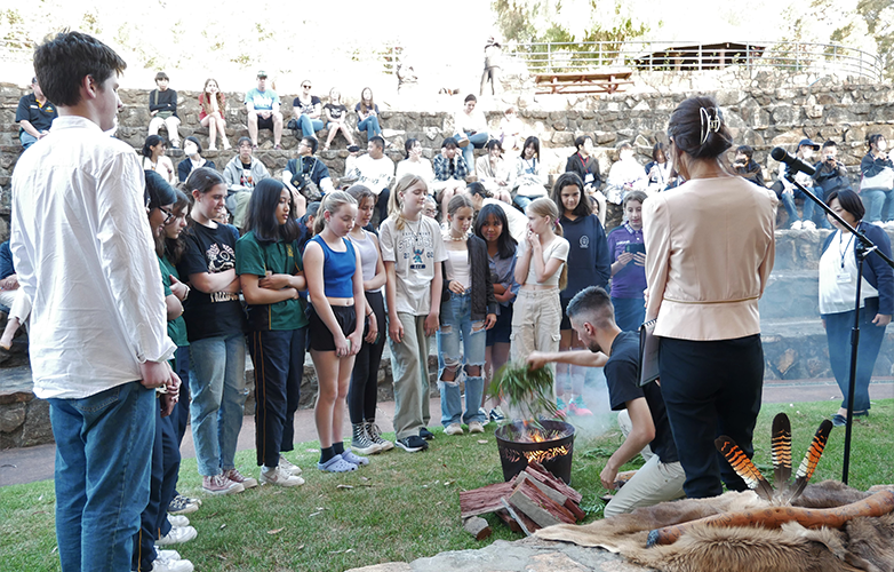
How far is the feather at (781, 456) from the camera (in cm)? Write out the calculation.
Endpoints: (779, 412), (781, 490)
True size ≈ 27.7 cm
Size in the image = √((781 - 779)² + (490 - 412)²) = 78 px
Focal length ≈ 640 px
Depth = focal length · true size / size in the image = 640 · 27.7 / 78 = 227.3 cm
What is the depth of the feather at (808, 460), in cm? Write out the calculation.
Endpoints: (829, 420), (791, 501)
True size ≈ 31.5 cm
Size in the image = √((829 - 791)² + (501 - 420)²) = 89 px
Depth = focal length · true size / size in the image = 640 · 31.5 / 89 = 226.5 cm
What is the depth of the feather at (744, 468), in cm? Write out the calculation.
Endpoints: (719, 437), (771, 500)
True size ≈ 28.8 cm
Size in the image = √((771 - 719)² + (500 - 437)²) = 82 px
Depth = focal length · true size / size in the image = 640 · 28.8 / 82 = 224.8 cm
